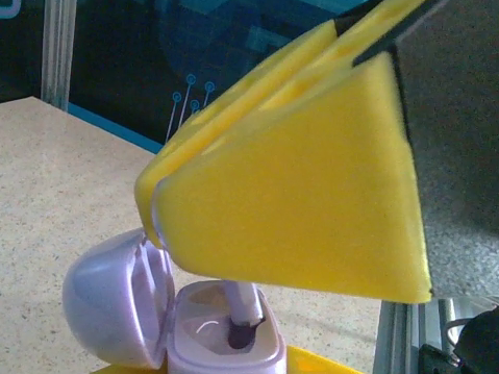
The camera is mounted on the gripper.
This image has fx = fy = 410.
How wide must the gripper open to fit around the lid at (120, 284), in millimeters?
Probably around 21 millimeters.
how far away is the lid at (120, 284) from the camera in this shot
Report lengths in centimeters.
Looks like 6.0 centimeters.
